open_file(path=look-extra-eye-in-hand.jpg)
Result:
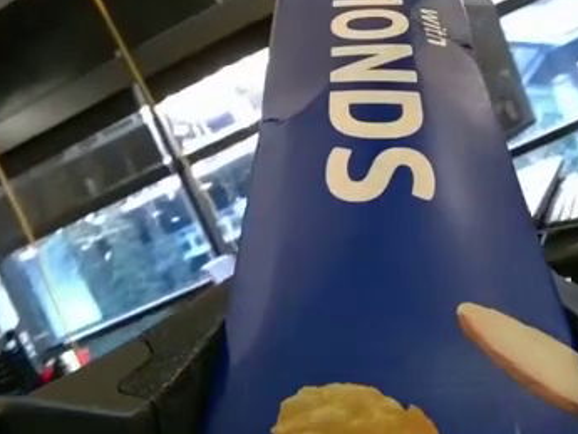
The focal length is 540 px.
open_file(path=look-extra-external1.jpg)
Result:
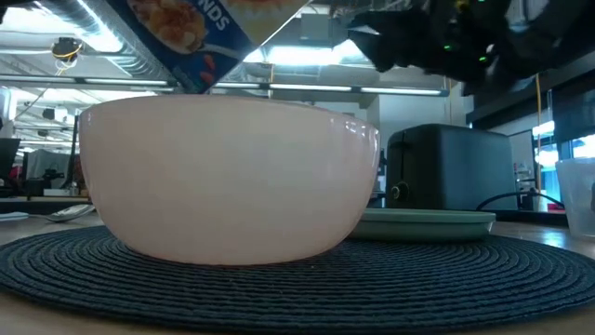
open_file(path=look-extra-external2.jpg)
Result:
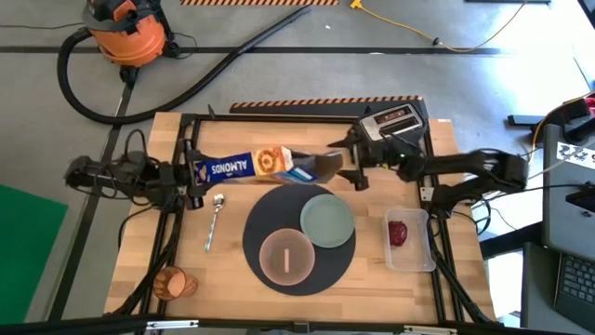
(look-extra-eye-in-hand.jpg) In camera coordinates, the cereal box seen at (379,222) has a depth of nine centimetres.
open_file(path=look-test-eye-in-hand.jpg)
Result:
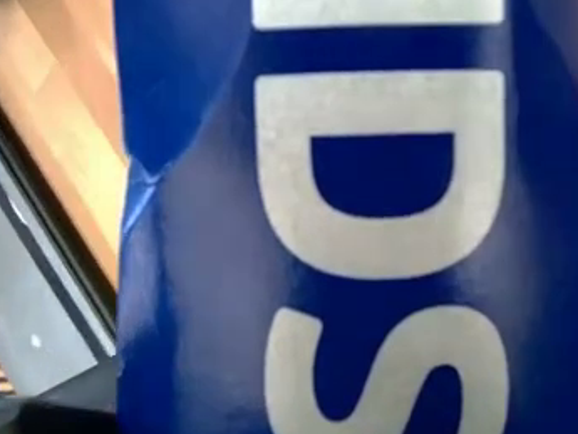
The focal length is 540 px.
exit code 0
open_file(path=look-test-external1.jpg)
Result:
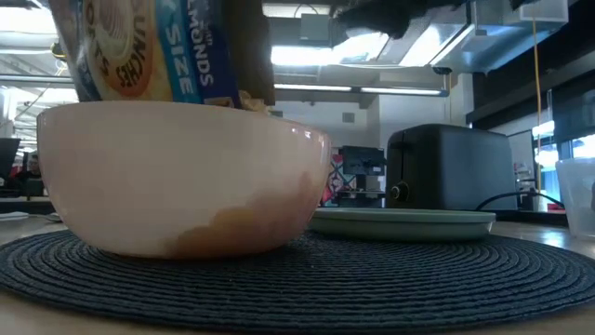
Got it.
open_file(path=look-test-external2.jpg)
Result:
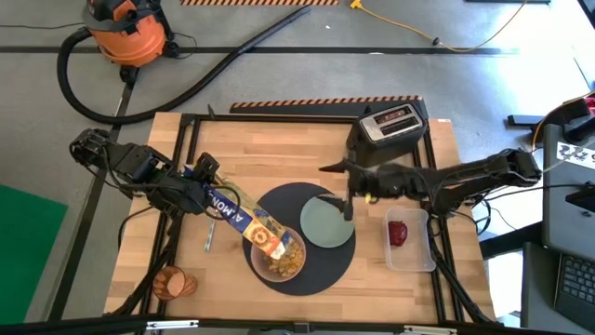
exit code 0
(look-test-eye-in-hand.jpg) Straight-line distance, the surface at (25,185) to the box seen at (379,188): fifty-seven centimetres.
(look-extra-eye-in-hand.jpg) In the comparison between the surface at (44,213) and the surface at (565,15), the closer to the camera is the surface at (565,15).
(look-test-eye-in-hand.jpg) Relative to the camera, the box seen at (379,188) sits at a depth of five centimetres.
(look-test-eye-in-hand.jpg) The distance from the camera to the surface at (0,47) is fifty-six centimetres.
